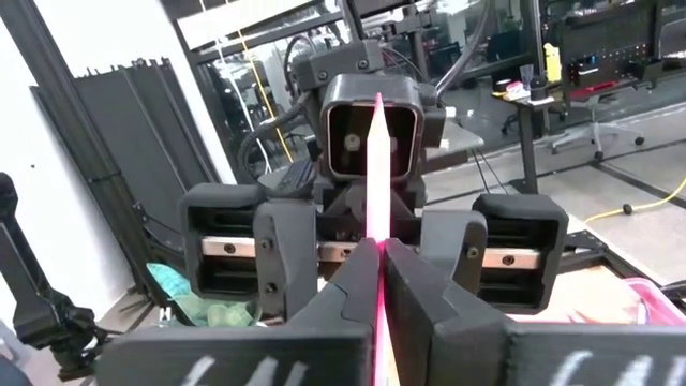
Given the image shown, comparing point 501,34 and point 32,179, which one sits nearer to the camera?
point 32,179

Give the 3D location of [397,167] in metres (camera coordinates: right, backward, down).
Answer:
(0.022, -0.162, -0.012)

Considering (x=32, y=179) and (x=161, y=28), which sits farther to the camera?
(x=161, y=28)

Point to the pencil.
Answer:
[374,171]

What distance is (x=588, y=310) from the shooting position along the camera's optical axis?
1.601ft

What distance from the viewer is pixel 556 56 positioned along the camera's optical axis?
2146mm

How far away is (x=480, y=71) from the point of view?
3.396 metres

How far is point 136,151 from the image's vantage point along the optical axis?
2.599 metres

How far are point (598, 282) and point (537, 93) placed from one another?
1.909 m

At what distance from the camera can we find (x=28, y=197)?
231.6 cm

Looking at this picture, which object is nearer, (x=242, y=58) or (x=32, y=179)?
(x=32, y=179)

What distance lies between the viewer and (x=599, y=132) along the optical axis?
10.554 ft

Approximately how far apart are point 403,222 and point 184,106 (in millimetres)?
3460

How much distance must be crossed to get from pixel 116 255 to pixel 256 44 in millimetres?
2311

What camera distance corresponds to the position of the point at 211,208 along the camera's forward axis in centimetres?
16.4

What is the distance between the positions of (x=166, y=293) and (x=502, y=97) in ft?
8.182

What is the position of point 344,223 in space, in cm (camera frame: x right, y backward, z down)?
(-0.2, -16.8, 1.5)

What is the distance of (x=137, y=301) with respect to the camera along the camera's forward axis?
9.021 ft
